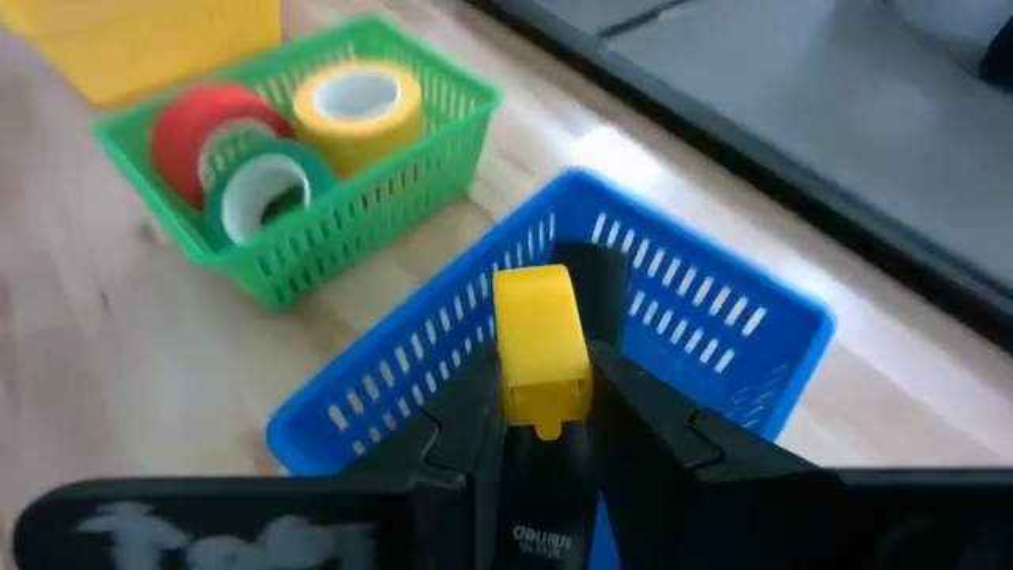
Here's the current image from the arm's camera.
> Of the small yellow block at <543, 347> or the green roll at <279, 168>, which would a left-moving sweep hit last?
A. the green roll
B. the small yellow block
A. the green roll
> For the small yellow block at <543, 347> to have a smaller x coordinate than the red roll at <219, 108>, which way must the x-axis increase across the image: right or left?
A. right
B. left
B. left
> Right or left: which direction should I push the blue basket at <725, 333> to widen its gap from the photo's centre line?
A. right
B. left
A. right
> After mirroring the image left-to-right, is the blue basket at <725, 333> on the right or left side?
A. left
B. right
A. left
> If the robot turns its camera a little to the left, does the green basket at <314, 243> move toward the middle of the view?
A. no
B. yes
B. yes
> In a nearest-first ordering of the small yellow block at <543, 347> and the red roll at <219, 108> by distance from the camera, would placing the red roll at <219, 108> first be wrong or correct?
A. wrong
B. correct
A. wrong
